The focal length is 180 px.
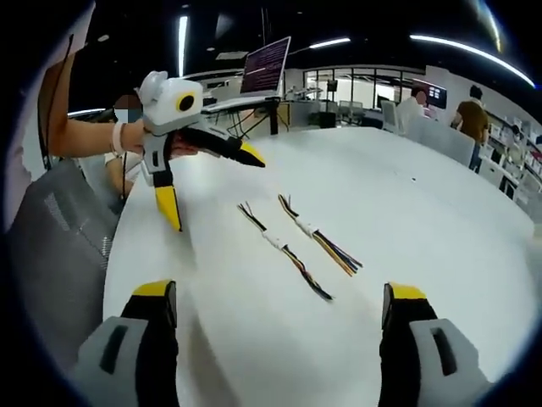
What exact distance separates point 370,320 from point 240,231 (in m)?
0.17

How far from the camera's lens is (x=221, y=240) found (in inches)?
8.05

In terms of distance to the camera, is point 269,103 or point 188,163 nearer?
point 188,163

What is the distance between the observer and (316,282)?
153 millimetres

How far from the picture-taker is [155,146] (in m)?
0.18

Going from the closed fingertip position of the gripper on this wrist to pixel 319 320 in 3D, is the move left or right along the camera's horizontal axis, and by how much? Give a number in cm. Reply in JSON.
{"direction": "right", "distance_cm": 2.4}

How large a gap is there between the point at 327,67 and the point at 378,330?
23.979ft

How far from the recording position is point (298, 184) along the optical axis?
31.1 cm

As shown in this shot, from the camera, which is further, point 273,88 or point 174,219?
point 273,88

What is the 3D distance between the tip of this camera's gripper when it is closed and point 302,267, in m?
0.04

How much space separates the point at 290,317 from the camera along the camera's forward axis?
12.7 centimetres

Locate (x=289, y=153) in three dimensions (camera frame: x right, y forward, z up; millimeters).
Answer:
(33, 454, 137)

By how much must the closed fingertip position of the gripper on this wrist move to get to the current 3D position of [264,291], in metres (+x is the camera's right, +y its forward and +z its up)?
(-0.022, 0.022, -0.021)

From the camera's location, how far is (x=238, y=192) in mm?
298

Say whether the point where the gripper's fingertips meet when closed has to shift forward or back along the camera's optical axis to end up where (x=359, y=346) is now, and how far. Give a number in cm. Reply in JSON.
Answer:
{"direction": "back", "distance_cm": 3.0}

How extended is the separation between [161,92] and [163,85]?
13 mm

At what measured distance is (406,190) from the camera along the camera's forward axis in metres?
0.29

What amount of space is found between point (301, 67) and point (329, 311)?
23.820 feet

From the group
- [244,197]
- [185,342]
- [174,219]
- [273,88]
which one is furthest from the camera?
[273,88]

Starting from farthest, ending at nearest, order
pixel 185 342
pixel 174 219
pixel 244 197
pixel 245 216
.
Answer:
pixel 244 197 > pixel 245 216 > pixel 174 219 > pixel 185 342

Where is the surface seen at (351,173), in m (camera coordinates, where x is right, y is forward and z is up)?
(0.156, 0.345, 0.069)

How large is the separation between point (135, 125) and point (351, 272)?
336mm

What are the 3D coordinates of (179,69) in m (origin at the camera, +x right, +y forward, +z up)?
(-3.080, 3.823, 4.349)

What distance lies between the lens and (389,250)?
176mm

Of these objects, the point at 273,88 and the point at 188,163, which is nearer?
the point at 188,163

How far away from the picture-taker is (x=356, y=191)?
28.6cm

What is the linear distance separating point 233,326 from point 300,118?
5416mm
